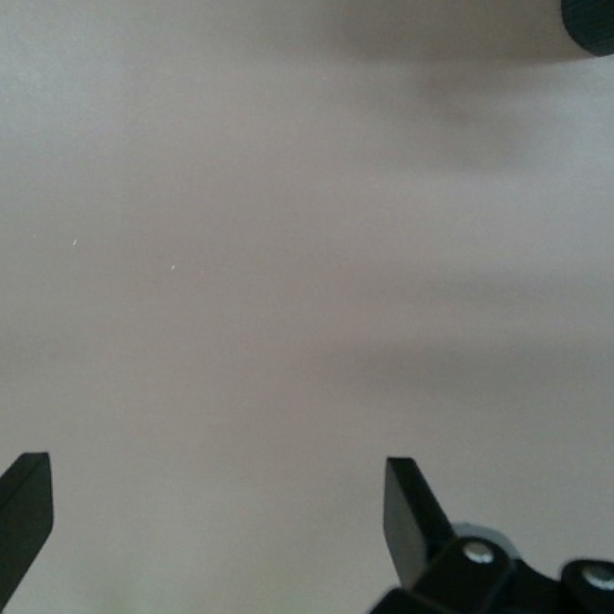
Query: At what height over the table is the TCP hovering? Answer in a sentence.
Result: The drop is 16 inches.
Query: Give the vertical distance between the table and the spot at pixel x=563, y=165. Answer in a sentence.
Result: Its height is 0 inches.
